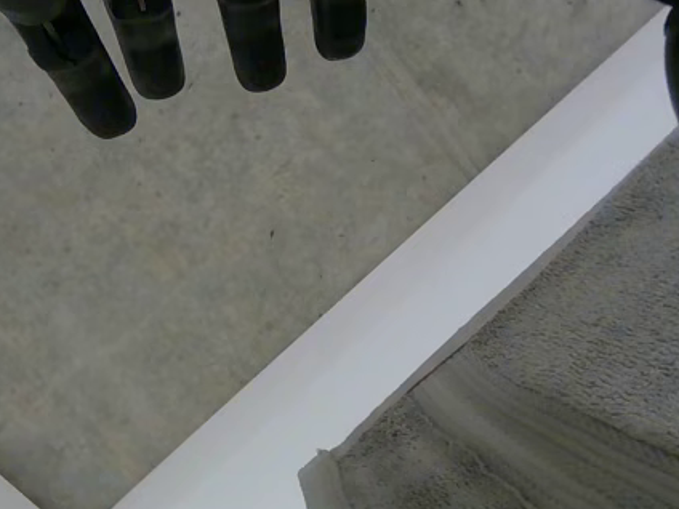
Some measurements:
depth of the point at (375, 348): 45.4 cm
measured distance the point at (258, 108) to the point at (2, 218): 26.6 cm
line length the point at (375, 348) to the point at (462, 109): 33.4 cm
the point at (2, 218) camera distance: 60.3 cm
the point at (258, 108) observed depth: 64.0 cm
